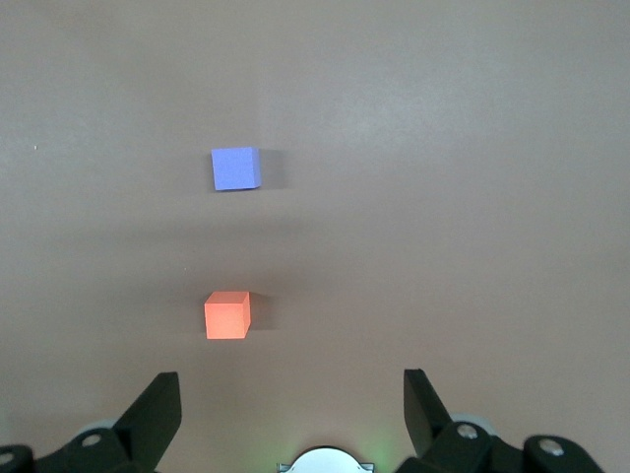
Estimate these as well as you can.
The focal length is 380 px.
Is the breadth of the small sky-blue matte cube smaller than 3 centimetres?
[A] No [B] Yes
A
distance from the small sky-blue matte cube at (234, 165) to the orange block at (228, 319)?
[A] 36.1 centimetres [B] 24.4 centimetres
B
Camera distance of the orange block?
[A] 41.2 centimetres [B] 61.1 centimetres [C] 90.6 centimetres
B
